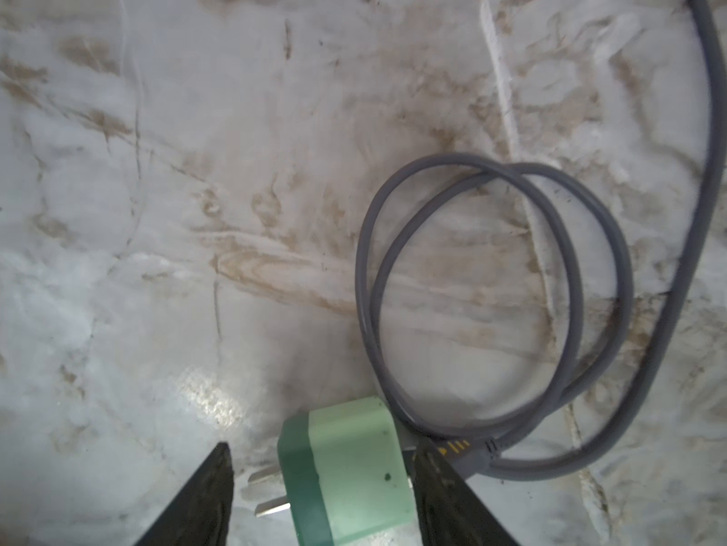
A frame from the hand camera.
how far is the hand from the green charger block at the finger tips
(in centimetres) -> 1.4
